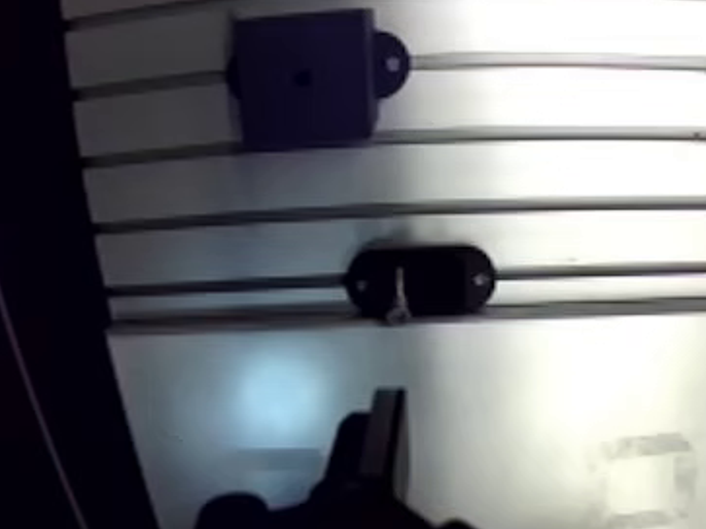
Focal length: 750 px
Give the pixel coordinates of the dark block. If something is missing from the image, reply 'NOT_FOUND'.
(x=271, y=107)
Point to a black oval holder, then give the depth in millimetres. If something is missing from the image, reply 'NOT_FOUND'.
(x=434, y=279), 514 mm
